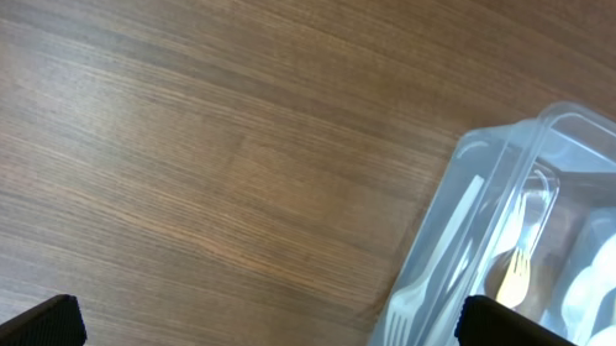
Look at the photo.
The left-right offset of the container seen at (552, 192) with respect to the end effector is 25 centimetres right.
To line the gripper up with the white fork seen at (406, 299), it needs to move 11 centimetres right.
Looking down the gripper's axis, the fingertips are behind the white fork seen at (406, 299) by 19 centimetres.
To be level with the container, the gripper must still advance 25 centimetres.
